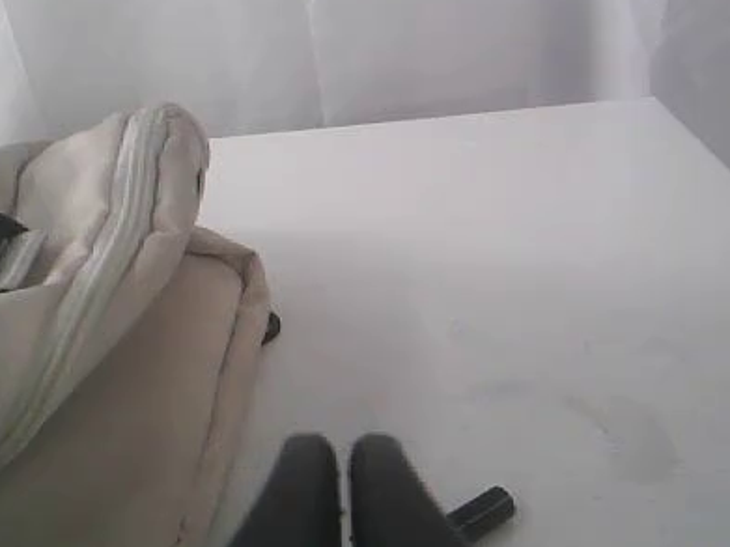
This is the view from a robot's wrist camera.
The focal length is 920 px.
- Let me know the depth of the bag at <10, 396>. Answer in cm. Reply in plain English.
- Somewhere near 25.7 cm.
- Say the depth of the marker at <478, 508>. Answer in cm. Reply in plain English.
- 34.9 cm from the camera.
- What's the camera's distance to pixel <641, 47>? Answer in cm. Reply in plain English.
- It's 74.5 cm away.
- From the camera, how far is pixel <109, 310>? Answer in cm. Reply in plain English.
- I'd say 29.0 cm.
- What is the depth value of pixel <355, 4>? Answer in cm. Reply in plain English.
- I'd estimate 74.4 cm.
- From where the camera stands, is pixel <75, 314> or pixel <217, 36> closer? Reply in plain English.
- Pixel <75, 314>, by the look of it.
